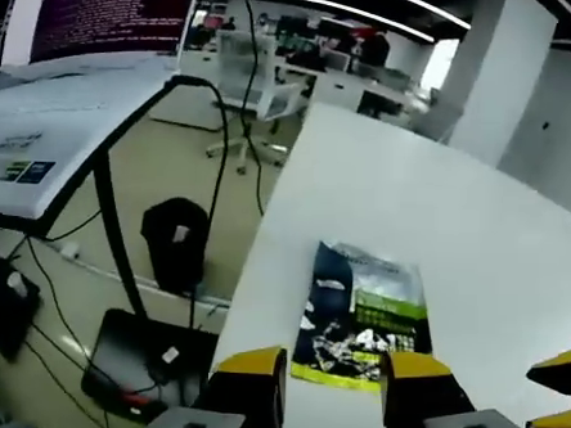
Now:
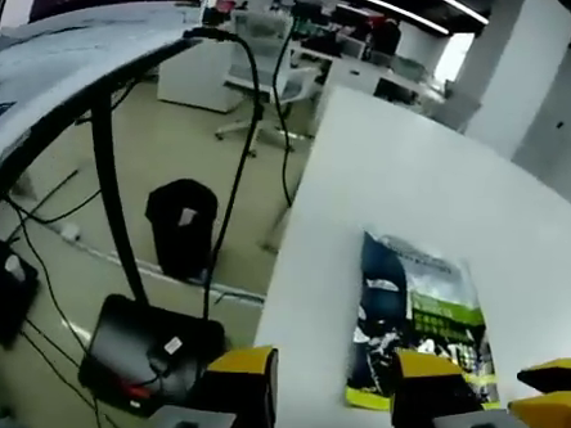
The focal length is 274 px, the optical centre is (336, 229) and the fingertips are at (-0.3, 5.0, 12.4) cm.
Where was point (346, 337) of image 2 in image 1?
[296, 326]
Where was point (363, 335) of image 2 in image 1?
[309, 324]
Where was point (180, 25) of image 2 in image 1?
[162, 73]
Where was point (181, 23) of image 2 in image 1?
[163, 71]
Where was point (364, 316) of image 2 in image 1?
[312, 309]
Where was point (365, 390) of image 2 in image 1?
[308, 365]
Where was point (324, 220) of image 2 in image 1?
[290, 233]
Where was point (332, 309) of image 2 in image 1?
[286, 304]
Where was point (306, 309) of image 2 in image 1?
[265, 304]
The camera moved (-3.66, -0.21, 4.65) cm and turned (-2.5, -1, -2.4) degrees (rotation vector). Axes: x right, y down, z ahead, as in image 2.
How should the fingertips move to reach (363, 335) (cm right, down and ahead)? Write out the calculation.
In image 1: (309, 324)
Lens distortion: too large to triangulate
Depth by eye ≈ 16.1 cm
Right of the camera ≈ 1.7 cm
Down from the camera ≈ 6.6 cm
Offset = (right, down, depth) - fingertips = (1.7, 6.6, 16.1) - (-0.3, 5.0, 12.4) = (2.0, 1.6, 3.7) cm
Is that point where the fingertips would close? no
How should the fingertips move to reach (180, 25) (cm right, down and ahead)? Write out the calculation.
In image 1: (162, 73)
Lens distortion: too large to triangulate
Depth by eye ≈ 15.0 cm
Right of the camera ≈ -12.9 cm
Down from the camera ≈ -16.9 cm
Offset = (right, down, depth) - fingertips = (-12.9, -16.9, 15.0) - (-0.3, 5.0, 12.4) = (-12.6, -21.9, 2.6) cm
Is that point where the fingertips would close? no
